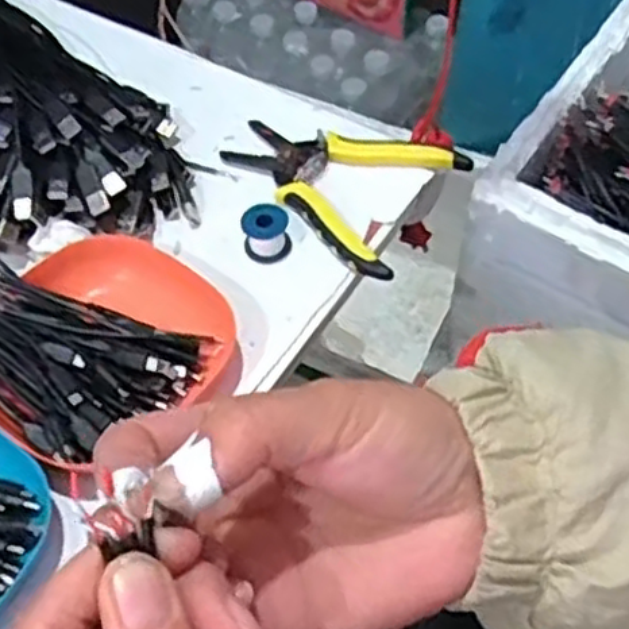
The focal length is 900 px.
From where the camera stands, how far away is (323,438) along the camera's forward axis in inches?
9.89

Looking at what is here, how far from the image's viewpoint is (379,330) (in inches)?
44.35

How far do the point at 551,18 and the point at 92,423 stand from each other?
648 mm

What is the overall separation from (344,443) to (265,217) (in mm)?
332

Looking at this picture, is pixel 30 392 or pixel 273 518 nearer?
pixel 273 518

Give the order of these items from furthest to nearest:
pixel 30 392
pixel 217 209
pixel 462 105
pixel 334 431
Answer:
pixel 462 105, pixel 217 209, pixel 30 392, pixel 334 431

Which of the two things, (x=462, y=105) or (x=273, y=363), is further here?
(x=462, y=105)

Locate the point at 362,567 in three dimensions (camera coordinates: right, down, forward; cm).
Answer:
(1.4, 7.6, 27.4)

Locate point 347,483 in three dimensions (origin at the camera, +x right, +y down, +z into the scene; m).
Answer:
(0.009, 0.048, 0.257)

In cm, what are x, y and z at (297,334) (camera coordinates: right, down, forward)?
(-1.0, 1.2, 54.7)

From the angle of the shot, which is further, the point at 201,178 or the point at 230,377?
the point at 201,178

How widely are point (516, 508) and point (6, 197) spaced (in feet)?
1.338

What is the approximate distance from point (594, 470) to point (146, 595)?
0.133 m

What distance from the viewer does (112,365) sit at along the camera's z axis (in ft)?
1.621

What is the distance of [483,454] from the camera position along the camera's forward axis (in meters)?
0.271

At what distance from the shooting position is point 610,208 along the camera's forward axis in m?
0.641

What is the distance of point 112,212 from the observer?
572 mm

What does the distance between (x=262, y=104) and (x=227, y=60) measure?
0.588 metres

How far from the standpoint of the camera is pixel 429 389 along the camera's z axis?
29.1 cm

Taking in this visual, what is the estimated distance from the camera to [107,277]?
1.831 feet

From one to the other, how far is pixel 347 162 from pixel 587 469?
1.274 ft

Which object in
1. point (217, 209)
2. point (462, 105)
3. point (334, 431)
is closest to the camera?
point (334, 431)

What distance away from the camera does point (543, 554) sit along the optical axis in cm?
27.3
